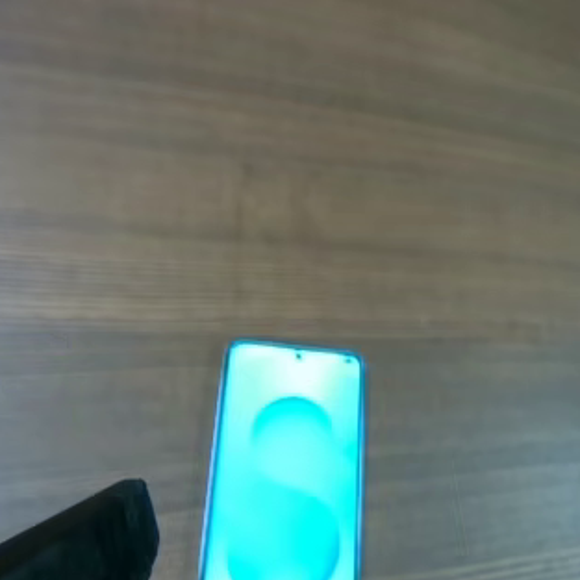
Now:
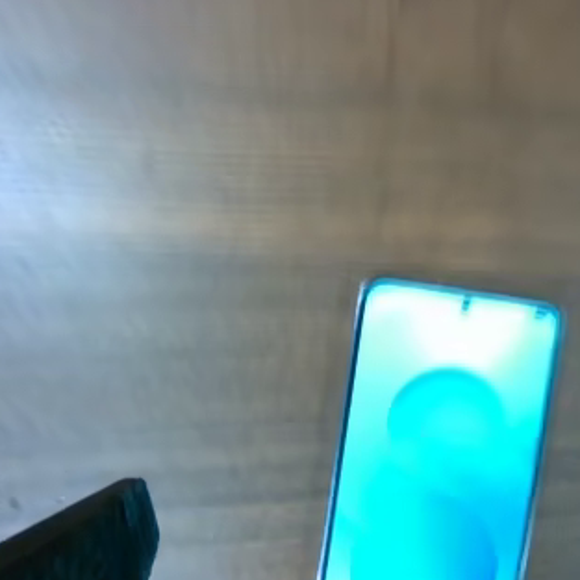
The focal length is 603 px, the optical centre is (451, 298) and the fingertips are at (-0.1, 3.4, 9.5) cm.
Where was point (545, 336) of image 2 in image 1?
[354, 374]
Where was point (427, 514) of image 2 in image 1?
[284, 506]
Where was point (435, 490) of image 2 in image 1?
[289, 486]
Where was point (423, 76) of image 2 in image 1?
[260, 221]
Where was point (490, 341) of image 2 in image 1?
[317, 378]
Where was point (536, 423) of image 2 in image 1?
[356, 434]
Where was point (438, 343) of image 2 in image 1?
[282, 380]
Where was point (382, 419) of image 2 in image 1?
[246, 436]
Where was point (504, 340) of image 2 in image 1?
[327, 377]
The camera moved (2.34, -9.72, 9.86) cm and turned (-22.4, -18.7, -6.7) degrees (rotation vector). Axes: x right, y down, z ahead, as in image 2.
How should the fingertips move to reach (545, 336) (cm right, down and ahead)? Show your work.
In image 1: (354, 374)
Lens distortion: small
With the camera's turn undone = (354, 374) rotated by (22.4, 18.7, 6.7) degrees = (561, 132)
Shift in y = 132 - 336 = -204 px
Pixels from centre = 132 - 298 = -166 px
Depth = (focal length × move down - pixels from centre × move ahead) / shift = (603 × (-9.72) - (-166) × 9.86) / (-204) = (-5861.16 - (-1636.76)) / (-204) = -4224.4 / (-204) = 20.7 cm
Right of the camera = (x - centre x) × depth / focal length = (545 - 451) × 20.7 / 603 = 3.2 cm
Down from the camera = (y - centre y) × depth / focal length = (336 - 298) × 20.7 / 603 = 1.3 cm
From the fingertips = (right, down, depth) - fingertips = (3.2, 1.3, 20.7) - (-0.1, 3.4, 9.5) = (3.3, -2.1, 11.2) cm
Is that point where the fingertips would close? no
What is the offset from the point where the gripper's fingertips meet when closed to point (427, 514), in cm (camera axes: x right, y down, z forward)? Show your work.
In image 1: (284, 506)
Lens distortion: small
With the camera's turn undone = (284, 506) rotated by (22.4, 18.7, 6.7) degrees = (482, 250)
Shift in y = 250 - 514 = -264 px
Pixels from centre = 250 - 298 = -48 px
Depth = (focal length × move down - pixels from centre × move ahead) / shift = (603 × (-9.72) - (-48) × 9.86) / (-264) = (-5861.16 - (-473.28)) / (-264) = -5387.88 / (-264) = 20.4 cm
Right of the camera = (x - centre x) × depth / focal length = (427 - 451) × 20.4 / 603 = -0.8 cm
Down from the camera = (y - centre y) × depth / focal length = (514 - 298) × 20.4 / 603 = 7.3 cm
From the fingertips = (right, down, depth) - fingertips = (-0.8, 7.3, 20.4) - (-0.1, 3.4, 9.5) = (-0.7, 3.9, 10.9) cm
Is that point where the fingertips would close? no
